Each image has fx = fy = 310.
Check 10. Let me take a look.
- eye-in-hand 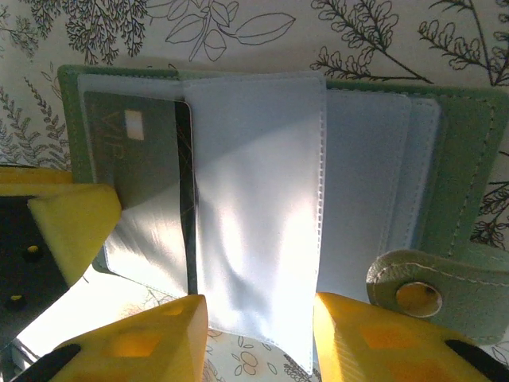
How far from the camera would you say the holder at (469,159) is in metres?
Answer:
Around 0.080 m.
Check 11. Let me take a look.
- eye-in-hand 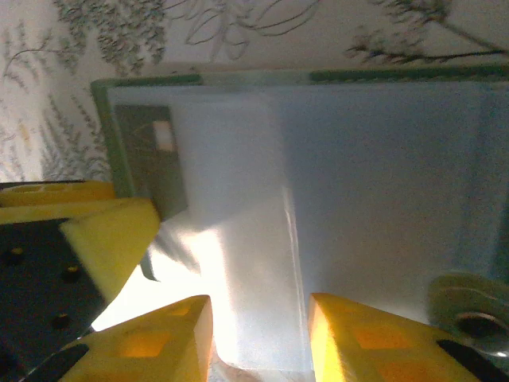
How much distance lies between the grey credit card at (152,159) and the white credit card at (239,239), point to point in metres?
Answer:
Around 0.049 m.
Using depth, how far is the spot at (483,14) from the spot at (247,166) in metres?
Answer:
Around 0.067 m.
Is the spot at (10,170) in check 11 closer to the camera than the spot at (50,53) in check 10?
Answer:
No.
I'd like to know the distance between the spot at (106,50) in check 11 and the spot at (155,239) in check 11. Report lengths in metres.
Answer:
Around 0.088 m.
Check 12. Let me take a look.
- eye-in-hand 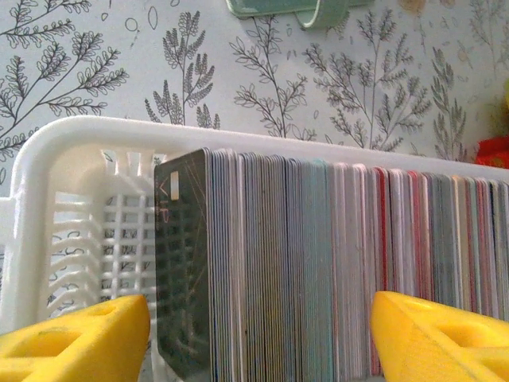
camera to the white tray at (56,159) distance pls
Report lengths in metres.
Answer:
Around 0.100 m.
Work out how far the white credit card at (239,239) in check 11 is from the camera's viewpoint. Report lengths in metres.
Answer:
Around 0.113 m.
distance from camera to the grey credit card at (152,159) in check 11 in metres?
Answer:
Around 0.126 m.
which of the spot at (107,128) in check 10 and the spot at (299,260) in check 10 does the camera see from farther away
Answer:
The spot at (107,128) in check 10.
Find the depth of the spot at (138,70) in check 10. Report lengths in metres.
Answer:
Around 0.124 m.
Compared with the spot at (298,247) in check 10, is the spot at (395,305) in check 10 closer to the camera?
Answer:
Yes.
